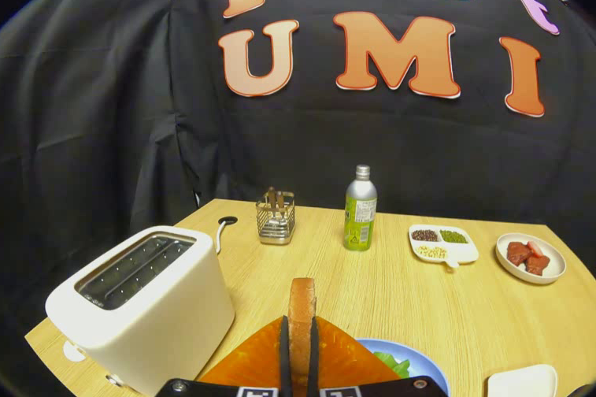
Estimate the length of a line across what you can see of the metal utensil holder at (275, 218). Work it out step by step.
Physical span ~ 9.1 cm
Edges: (257, 216), (295, 216)
Span in the image = 295 - 257 = 38 px
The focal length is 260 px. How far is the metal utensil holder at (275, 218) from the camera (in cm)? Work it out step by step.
Distance from the camera = focal length * physical span / span in the image = 260 * 9.1 / 38 = 62.3 cm
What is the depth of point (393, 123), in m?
0.693
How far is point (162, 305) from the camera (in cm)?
19.5
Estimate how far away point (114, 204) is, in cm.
74.2
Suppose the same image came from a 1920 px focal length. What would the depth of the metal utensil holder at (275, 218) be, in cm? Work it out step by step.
Distance from the camera = focal length * physical span / span in the image = 1920 * 9.1 / 38 = 459.8 cm
